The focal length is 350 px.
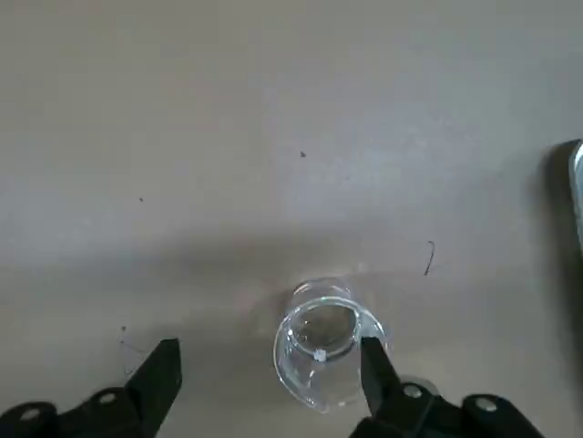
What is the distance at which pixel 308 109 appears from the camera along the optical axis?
0.208 metres

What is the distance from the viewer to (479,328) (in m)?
0.208

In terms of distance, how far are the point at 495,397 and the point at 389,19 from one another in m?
0.198

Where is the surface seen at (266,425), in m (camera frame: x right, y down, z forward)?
(-0.016, 0.126, 0.216)

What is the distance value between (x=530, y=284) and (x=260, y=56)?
208 mm

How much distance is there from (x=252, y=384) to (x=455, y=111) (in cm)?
20.3

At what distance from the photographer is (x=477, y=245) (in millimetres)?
206

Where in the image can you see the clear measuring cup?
[327,345]

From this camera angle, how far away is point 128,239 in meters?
0.216

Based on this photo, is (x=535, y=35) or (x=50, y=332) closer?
(x=535, y=35)

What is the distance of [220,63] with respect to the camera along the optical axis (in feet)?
0.688

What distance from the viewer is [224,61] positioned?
210mm

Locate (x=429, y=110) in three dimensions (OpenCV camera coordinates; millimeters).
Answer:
(80, -64, 205)

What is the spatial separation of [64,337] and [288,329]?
142 millimetres

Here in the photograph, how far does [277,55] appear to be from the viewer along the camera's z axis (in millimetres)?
208

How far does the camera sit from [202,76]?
0.211 meters
